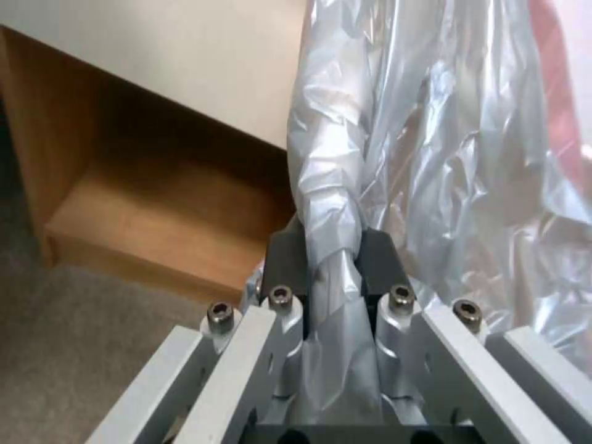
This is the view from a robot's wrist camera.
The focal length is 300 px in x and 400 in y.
- Which has more distance from the camera: the point at (113, 93) or the point at (192, 356)?
- the point at (113, 93)
- Work out how far the point at (346, 26) is from the camera's viewpoint. Round it.
- 13 centimeters
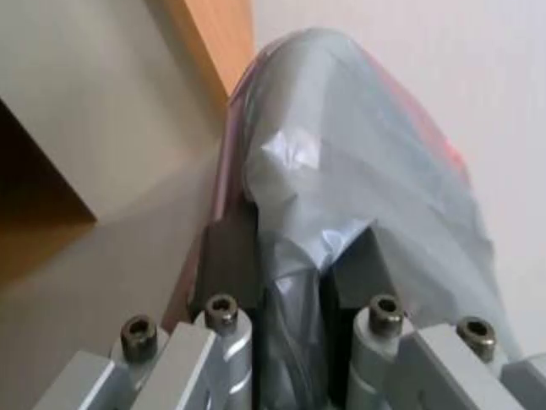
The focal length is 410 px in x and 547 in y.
- Which has more distance from the camera: the point at (362, 194) or the point at (466, 30)?
- the point at (466, 30)
- Work out how far the point at (543, 18) is from the camera's viewpoint. Round it.
- 65 centimeters
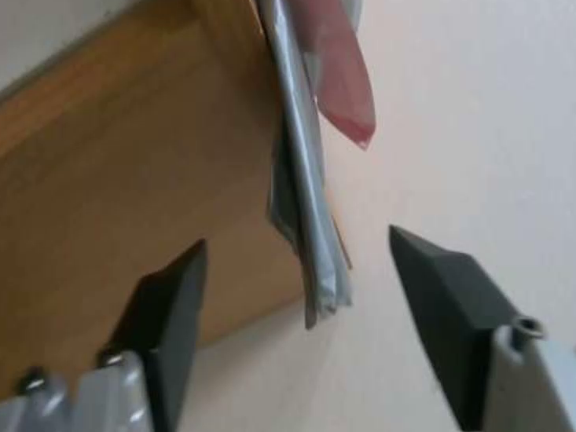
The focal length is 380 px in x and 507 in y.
- Which has more distance from the camera: the point at (399, 345) or the point at (101, 92)?
- the point at (399, 345)
- Work out how far the point at (223, 34) is from the camera's viewpoint. Round it.
- 10 centimeters
